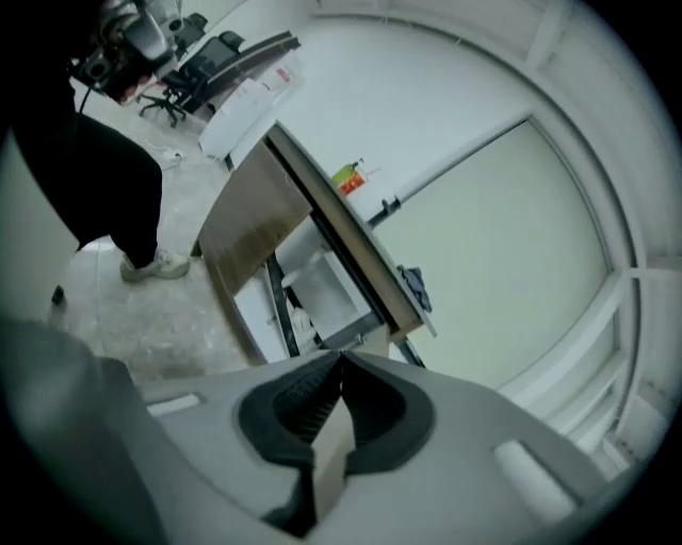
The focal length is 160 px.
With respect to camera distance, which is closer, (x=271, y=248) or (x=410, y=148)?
(x=271, y=248)

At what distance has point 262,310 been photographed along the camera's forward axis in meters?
0.668

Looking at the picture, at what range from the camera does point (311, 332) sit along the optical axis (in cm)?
73.9

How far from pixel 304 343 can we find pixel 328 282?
407 millimetres

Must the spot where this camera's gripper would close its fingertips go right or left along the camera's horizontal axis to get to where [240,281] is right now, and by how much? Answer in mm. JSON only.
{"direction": "left", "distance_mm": 351}

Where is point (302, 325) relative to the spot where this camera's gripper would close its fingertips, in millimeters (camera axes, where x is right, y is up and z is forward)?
(-179, -195, 597)

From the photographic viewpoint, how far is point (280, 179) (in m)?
0.428

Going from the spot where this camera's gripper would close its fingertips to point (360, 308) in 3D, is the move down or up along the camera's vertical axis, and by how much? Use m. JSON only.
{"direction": "down", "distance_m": 0.166}

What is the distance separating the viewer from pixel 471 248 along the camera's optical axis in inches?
33.61

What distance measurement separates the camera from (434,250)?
3.075 feet

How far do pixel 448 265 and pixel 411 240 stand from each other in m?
0.285

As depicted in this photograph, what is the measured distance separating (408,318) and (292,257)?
3.015 ft

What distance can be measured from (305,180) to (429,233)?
85.7 cm

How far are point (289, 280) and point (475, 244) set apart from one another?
44.13 inches

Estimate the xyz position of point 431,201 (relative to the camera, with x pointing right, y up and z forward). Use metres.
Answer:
(0.578, 0.457, 0.924)

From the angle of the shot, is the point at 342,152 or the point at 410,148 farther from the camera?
the point at 342,152

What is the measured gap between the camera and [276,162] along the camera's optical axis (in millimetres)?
429

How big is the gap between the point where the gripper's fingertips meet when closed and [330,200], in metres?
0.358

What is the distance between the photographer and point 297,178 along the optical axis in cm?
41.7

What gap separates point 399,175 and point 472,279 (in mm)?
791

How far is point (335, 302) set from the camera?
994 millimetres

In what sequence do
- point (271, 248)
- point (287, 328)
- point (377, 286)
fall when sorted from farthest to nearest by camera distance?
point (287, 328)
point (271, 248)
point (377, 286)

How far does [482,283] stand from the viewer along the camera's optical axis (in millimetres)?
838

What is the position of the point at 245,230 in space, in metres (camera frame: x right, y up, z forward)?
(-0.325, 0.138, 0.482)

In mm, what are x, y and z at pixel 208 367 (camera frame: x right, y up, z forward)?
(-526, -378, 461)

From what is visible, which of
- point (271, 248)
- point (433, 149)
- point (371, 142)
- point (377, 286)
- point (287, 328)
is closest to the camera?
point (377, 286)

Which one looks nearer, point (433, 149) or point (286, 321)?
point (286, 321)
